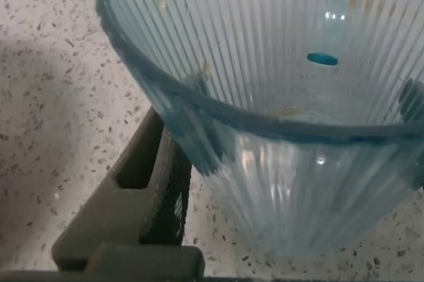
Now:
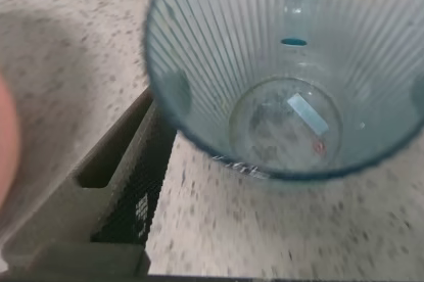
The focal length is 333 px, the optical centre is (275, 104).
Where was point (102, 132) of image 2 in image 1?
[87, 178]
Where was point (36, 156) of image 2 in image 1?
[7, 211]
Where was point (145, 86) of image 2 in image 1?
[137, 122]
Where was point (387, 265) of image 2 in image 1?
out of view
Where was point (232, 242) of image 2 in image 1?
out of view
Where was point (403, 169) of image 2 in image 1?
out of view
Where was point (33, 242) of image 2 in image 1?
on the gripper
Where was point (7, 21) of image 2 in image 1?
out of view
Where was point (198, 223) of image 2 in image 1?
out of view
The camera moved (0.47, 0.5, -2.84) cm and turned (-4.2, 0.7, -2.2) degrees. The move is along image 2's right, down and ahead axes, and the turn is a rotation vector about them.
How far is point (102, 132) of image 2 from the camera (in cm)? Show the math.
Same point in image 1: (87, 178)
Lens distortion: small
Without the rotation = (87, 178) rotated by (4.2, -0.7, 2.2) degrees = (82, 146)
Disparity in x = 82 - 102 = -20 px
Pixels from centre = 82 - 275 = -193 px
Depth = (focal length × move right - pixels from centre × move ahead) / disparity = (333 × 0.47 - (-193) × (-2.84)) / (-20) = (156.51 - 548.12) / (-20) = -391.61 / (-20) = 19.6 cm
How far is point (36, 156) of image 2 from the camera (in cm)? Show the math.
Same point in image 1: (7, 211)
Lens distortion: small
Without the rotation = (7, 211) rotated by (4.2, -0.7, 2.2) degrees = (2, 175)
Disparity in x = 2 - 36 = -34 px
Pixels from centre = 2 - 275 = -273 px
Depth = (focal length × move right - pixels from centre × move ahead) / disparity = (333 × 0.47 - (-273) × (-2.84)) / (-34) = (156.51 - 775.32) / (-34) = -618.81 / (-34) = 18.2 cm
